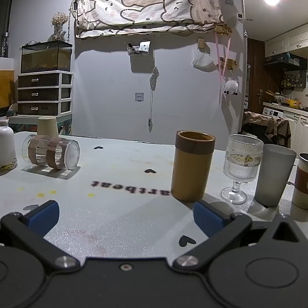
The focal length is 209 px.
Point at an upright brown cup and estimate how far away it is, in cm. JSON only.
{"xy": [193, 165], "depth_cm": 34.4}
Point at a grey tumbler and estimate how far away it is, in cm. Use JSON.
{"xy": [274, 174], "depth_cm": 31.8}
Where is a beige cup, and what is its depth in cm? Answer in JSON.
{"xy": [47, 125], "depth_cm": 56.0}
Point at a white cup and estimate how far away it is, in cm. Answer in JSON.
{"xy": [4, 152], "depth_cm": 43.7}
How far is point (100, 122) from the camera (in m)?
1.38
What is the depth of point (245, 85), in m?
1.12
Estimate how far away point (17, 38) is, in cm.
131.2
